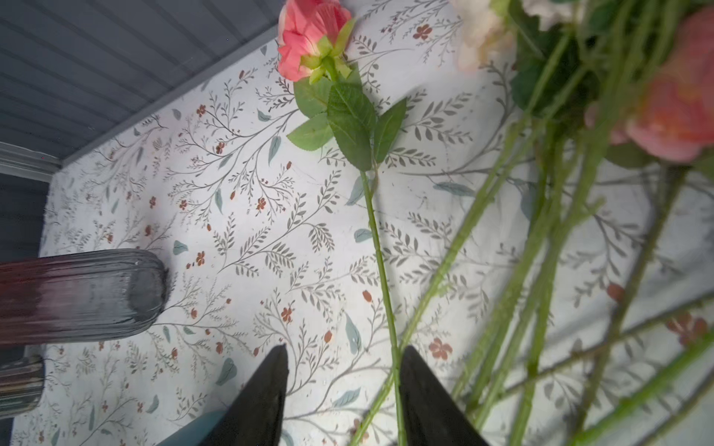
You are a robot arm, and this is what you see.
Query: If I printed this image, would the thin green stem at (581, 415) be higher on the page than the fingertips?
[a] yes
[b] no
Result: [b] no
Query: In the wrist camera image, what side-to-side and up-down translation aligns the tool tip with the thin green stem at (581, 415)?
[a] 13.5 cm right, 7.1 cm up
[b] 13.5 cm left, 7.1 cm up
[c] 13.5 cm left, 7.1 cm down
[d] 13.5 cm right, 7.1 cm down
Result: [d] 13.5 cm right, 7.1 cm down
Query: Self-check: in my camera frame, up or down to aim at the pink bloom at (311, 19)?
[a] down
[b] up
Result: [b] up
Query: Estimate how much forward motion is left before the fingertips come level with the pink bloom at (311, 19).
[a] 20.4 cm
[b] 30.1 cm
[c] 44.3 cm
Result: [a] 20.4 cm
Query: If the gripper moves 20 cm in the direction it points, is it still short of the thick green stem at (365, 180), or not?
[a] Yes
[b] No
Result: [b] No
